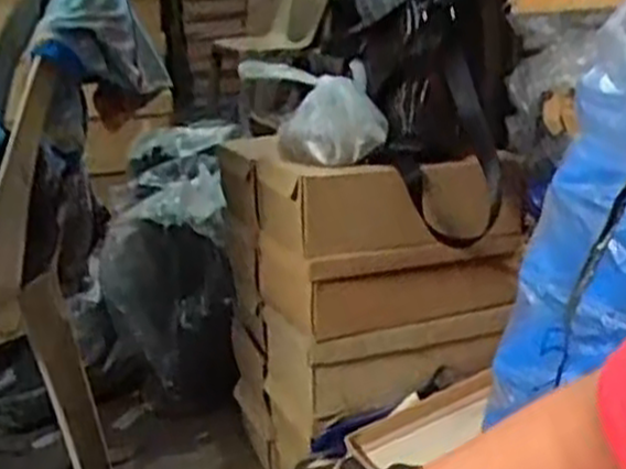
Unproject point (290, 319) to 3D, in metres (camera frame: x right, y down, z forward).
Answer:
(-0.028, 0.105, 1.074)

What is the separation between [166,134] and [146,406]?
1.801 feet

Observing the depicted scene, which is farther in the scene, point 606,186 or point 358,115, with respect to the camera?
point 358,115

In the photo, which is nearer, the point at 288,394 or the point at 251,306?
the point at 288,394

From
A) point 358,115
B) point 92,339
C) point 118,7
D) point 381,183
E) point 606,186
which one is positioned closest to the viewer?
point 606,186

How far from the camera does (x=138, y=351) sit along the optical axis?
4.909 ft

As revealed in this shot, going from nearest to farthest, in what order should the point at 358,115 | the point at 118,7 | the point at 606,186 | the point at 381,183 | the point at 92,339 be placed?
1. the point at 606,186
2. the point at 118,7
3. the point at 381,183
4. the point at 358,115
5. the point at 92,339

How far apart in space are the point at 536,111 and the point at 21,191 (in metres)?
0.677

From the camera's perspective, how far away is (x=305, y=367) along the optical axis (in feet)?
3.529

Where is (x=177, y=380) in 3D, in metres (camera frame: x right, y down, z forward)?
(-0.229, 0.248, 1.489)

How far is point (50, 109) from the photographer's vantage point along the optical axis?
903mm

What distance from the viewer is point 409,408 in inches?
43.45

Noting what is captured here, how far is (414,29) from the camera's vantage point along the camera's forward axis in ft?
3.649

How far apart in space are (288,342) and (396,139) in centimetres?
30.0

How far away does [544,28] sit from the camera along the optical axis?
112.0cm

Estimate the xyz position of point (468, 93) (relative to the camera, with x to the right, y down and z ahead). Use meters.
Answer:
(0.211, -0.191, 1.171)

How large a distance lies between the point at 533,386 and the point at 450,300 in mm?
327

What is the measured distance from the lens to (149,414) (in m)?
1.484

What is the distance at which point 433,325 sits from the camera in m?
1.123

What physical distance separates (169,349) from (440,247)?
1.936 feet

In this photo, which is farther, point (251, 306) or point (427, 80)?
point (251, 306)

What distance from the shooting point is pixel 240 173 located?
4.098 feet

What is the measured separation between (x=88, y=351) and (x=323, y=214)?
64.8cm
